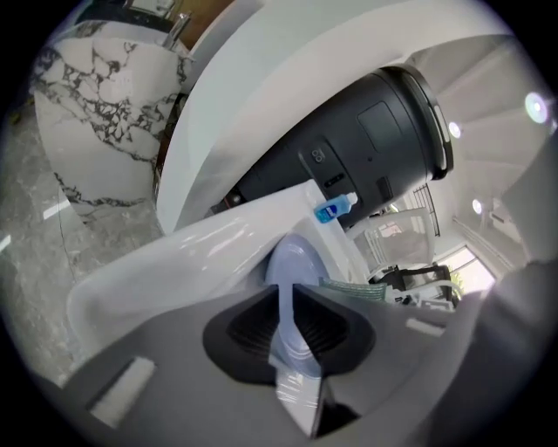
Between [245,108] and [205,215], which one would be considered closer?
[245,108]

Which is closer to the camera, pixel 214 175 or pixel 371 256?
pixel 214 175

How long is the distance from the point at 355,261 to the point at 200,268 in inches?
17.92

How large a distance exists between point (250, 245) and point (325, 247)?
243 mm

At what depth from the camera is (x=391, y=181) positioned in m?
0.415

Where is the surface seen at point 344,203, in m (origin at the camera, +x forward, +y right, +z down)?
(0.301, 0.154, -0.043)

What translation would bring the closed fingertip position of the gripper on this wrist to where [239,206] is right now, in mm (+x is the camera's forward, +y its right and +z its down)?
(26, -54, -69)

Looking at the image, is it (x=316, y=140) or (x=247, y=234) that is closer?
(x=247, y=234)

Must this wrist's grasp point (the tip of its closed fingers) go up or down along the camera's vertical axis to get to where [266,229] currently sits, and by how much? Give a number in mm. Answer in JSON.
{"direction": "up", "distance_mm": 43}

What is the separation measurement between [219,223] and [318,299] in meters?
0.100

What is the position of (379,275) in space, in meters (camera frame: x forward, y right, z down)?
(0.810, 0.733, 0.406)

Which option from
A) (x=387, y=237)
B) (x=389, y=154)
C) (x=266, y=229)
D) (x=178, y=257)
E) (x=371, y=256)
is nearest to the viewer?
(x=178, y=257)

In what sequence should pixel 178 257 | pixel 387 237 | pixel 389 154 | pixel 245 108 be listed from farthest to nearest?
pixel 387 237 → pixel 389 154 → pixel 245 108 → pixel 178 257

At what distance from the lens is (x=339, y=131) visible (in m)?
0.379

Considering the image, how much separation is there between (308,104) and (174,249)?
43.7cm

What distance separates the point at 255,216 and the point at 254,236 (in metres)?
0.023

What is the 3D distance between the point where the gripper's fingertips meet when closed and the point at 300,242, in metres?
0.151

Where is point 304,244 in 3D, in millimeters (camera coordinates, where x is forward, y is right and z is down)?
(271, 48, 50)

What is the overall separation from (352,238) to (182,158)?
0.868 meters

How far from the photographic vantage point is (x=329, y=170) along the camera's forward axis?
46.3cm

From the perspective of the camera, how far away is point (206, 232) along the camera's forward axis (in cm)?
9.9

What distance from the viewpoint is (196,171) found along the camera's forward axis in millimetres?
314

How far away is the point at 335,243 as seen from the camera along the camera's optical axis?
367 mm

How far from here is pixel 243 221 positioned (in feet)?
0.447

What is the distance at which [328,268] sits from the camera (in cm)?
32.3

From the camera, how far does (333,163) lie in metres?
0.444

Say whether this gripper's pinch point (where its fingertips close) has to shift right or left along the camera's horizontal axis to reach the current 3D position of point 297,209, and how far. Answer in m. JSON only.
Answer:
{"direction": "right", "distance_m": 0.025}
